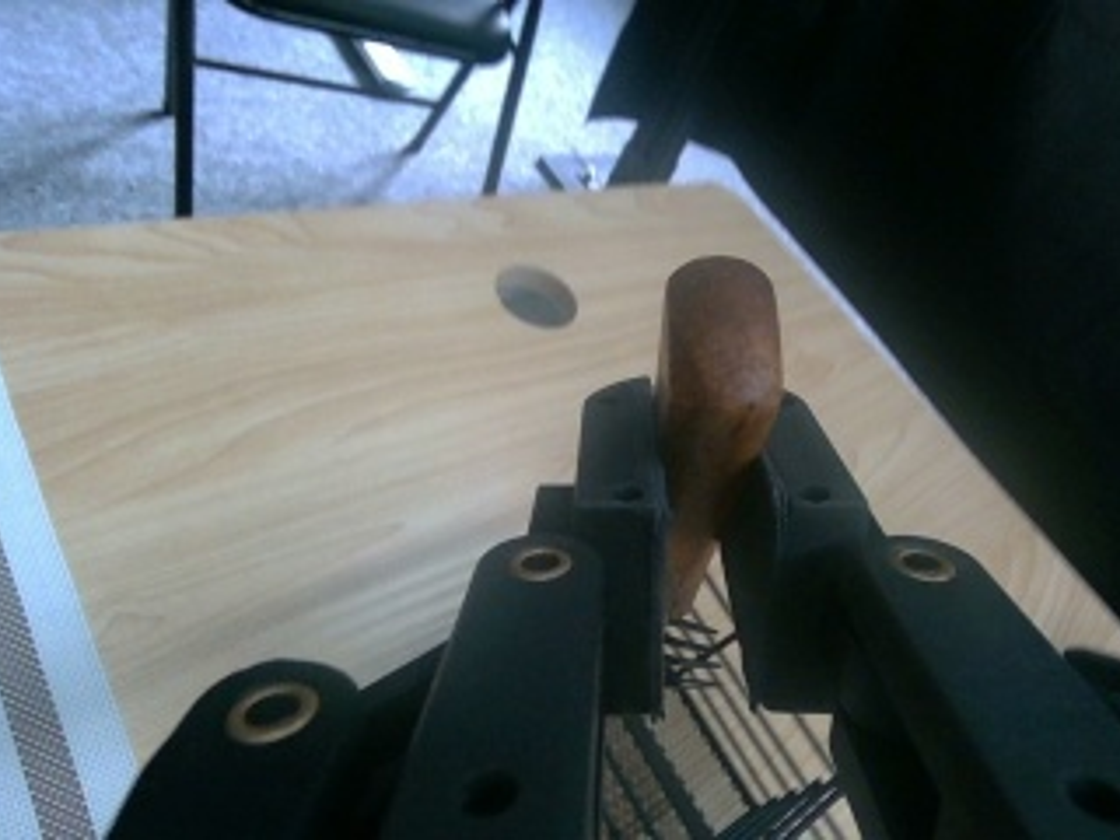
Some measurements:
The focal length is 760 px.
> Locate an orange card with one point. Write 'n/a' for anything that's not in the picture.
n/a
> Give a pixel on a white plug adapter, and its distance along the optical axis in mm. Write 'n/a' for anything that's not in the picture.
n/a
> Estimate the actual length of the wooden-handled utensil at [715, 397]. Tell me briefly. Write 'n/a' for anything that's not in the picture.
Estimated 36 mm.
